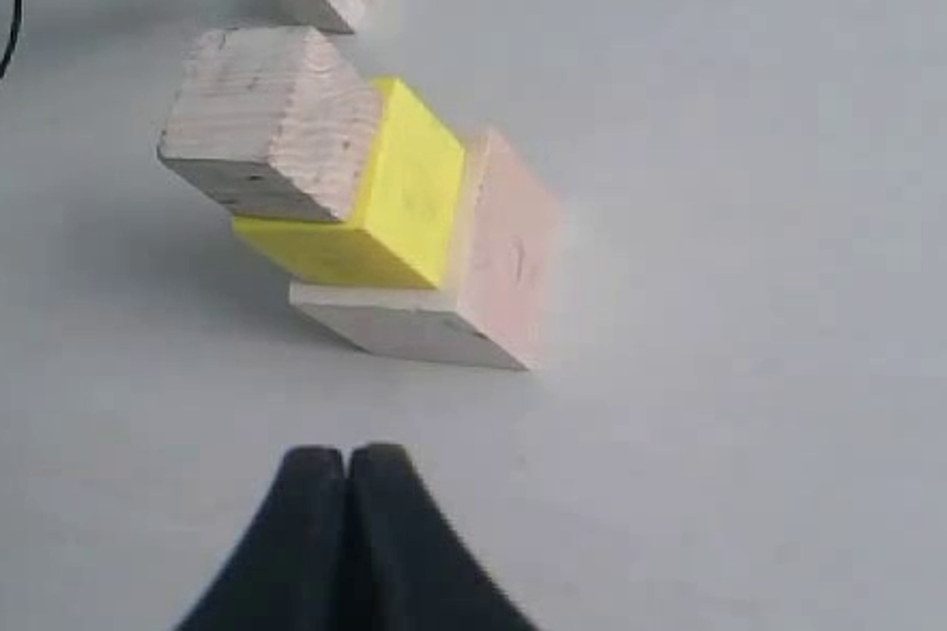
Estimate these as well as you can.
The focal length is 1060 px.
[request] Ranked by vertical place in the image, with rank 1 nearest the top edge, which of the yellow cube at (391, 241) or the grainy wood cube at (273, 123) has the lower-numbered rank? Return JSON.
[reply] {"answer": "the grainy wood cube"}
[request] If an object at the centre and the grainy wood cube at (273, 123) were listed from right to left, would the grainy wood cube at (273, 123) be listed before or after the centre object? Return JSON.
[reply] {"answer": "after"}
